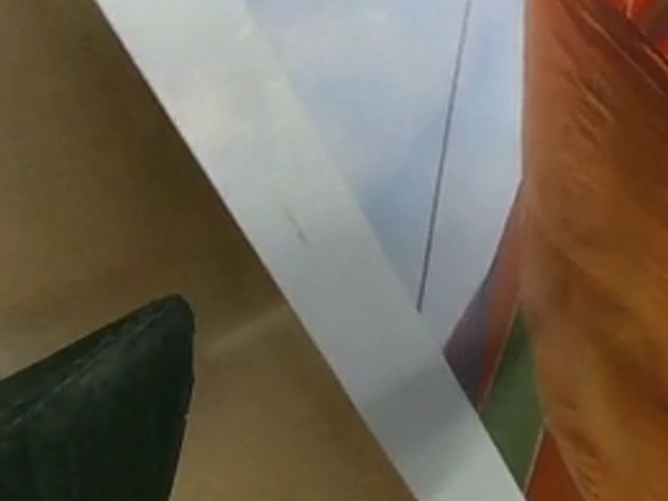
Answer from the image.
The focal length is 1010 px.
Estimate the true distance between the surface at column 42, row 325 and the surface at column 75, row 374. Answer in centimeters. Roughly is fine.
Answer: 7 cm.
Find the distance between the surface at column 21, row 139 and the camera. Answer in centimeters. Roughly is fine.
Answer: 17 cm.
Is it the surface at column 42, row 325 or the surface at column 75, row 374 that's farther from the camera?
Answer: The surface at column 42, row 325.
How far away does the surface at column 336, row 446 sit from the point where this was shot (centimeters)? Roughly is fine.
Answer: 21 cm.
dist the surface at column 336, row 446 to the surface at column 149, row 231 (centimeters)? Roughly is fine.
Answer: 6 cm.
